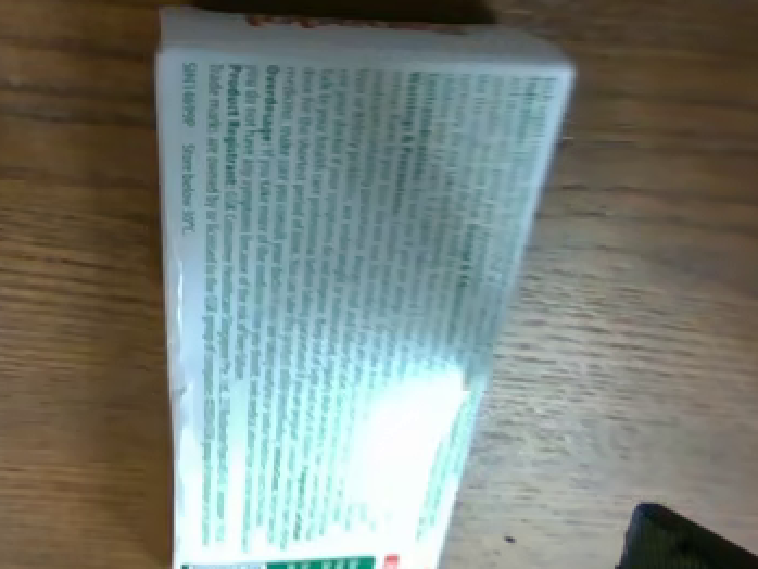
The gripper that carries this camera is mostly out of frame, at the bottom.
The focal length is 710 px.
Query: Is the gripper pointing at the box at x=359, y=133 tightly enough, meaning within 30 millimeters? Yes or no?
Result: No
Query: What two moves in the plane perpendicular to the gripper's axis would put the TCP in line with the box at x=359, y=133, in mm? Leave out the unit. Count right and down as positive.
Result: 10, -52
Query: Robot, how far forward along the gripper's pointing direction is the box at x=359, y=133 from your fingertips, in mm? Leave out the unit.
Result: 16
